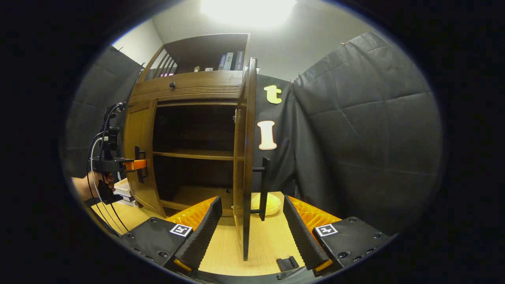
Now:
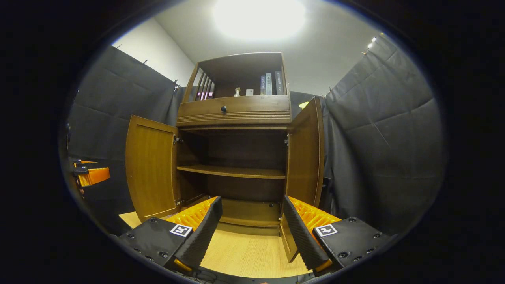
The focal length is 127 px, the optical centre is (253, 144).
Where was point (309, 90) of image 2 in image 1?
[279, 75]
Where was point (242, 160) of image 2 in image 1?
[196, 142]
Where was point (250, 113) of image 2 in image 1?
[199, 88]
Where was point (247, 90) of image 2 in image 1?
[207, 69]
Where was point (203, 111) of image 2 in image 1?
[153, 89]
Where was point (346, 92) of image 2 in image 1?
[315, 78]
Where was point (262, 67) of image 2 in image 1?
[226, 47]
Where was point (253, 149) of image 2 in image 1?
[207, 130]
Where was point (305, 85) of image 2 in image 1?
[273, 69]
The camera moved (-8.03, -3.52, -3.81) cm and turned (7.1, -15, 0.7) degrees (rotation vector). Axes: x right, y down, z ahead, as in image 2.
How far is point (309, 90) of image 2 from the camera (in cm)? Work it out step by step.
In image 1: (279, 75)
Lens distortion: too large to triangulate
Depth: about 138.4 cm
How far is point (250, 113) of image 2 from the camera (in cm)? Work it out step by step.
In image 1: (199, 88)
Lens distortion: too large to triangulate
Depth: about 49.6 cm
